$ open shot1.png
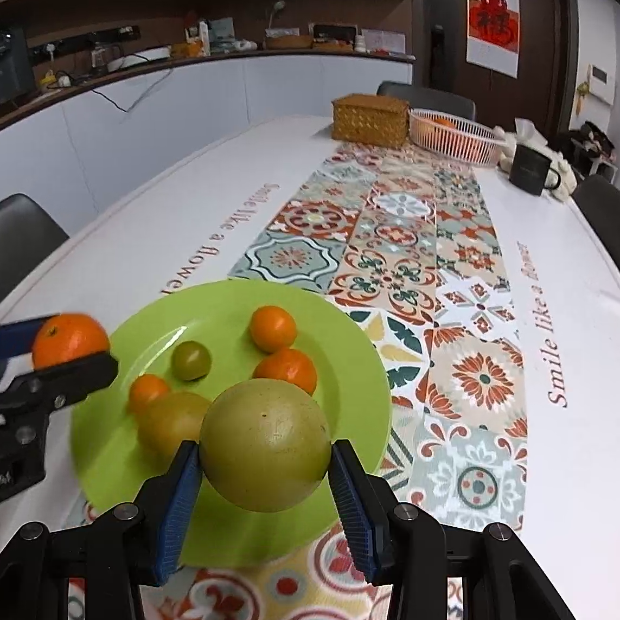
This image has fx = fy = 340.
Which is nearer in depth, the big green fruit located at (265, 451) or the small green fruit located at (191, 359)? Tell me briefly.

Looks like the big green fruit.

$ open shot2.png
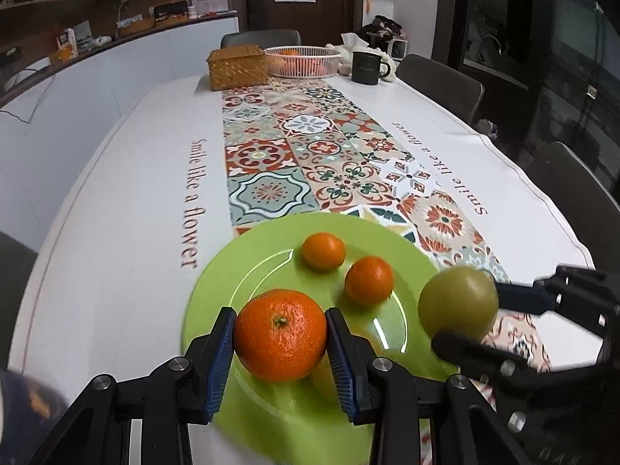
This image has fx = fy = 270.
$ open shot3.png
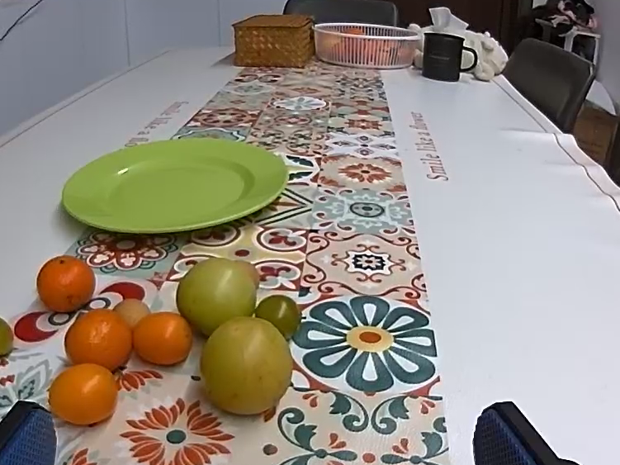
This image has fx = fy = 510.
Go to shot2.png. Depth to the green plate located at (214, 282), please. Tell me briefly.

21.3 centimetres.

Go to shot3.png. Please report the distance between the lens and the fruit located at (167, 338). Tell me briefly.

About 28.3 centimetres.

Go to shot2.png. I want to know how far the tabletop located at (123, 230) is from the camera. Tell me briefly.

Close to 28.7 centimetres.

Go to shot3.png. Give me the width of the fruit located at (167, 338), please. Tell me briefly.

About 3.6 centimetres, judging by the image.

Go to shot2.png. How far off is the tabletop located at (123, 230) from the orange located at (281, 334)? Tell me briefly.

About 27.6 centimetres, straight-line.

